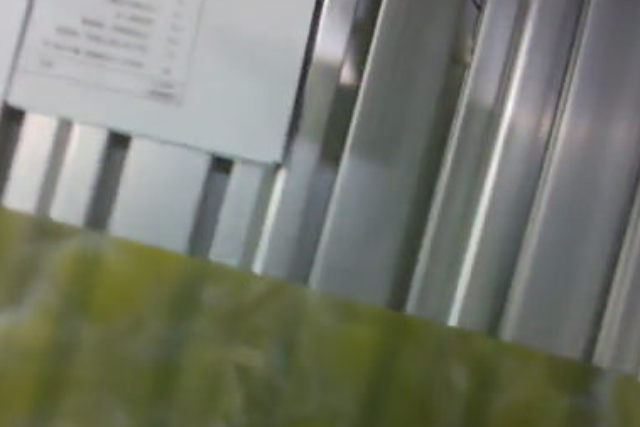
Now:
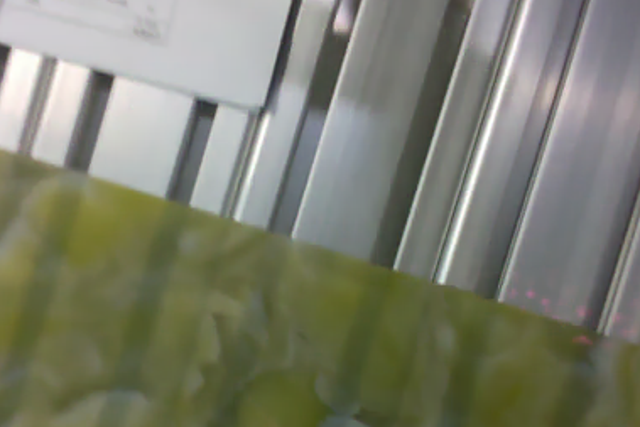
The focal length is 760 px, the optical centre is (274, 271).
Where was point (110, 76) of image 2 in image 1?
[127, 137]
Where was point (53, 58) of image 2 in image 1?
[69, 121]
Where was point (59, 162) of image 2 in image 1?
[78, 223]
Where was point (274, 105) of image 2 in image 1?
[289, 161]
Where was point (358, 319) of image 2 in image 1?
[376, 364]
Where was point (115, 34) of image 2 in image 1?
[130, 96]
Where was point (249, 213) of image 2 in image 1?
[267, 266]
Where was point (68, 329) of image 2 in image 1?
[92, 388]
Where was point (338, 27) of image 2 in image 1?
[345, 84]
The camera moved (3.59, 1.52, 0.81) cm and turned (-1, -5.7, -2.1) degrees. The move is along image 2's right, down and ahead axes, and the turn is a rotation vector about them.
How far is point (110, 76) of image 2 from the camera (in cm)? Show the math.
Match in image 1: (127, 137)
Lens distortion: small
Corrected for the turn = (127, 137) rotated by (1, 5.7, 2.1) degrees = (209, 121)
Disparity in x = 209 - 110 = 99 px
Pixels from centre = 209 - 274 = -65 px
Depth = (focal length * move right - pixels from centre * move ahead) / disparity = (760 * 3.59 - (-65) * 0.81) / 99 = (2728.4 - (-52.65)) / 99 = 2781.05 / 99 = 28.1 cm
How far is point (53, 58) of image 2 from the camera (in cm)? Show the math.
Match in image 1: (69, 121)
Lens distortion: small
Corrected for the turn = (69, 121) rotated by (1, 5.7, 2.1) degrees = (153, 105)
Disparity in x = 153 - 53 = 100 px
Pixels from centre = 153 - 274 = -121 px
Depth = (focal length * move right - pixels from centre * move ahead) / disparity = (760 * 3.59 - (-121) * 0.81) / 100 = (2728.4 - (-98.01)) / 100 = 2826.41 / 100 = 28.3 cm
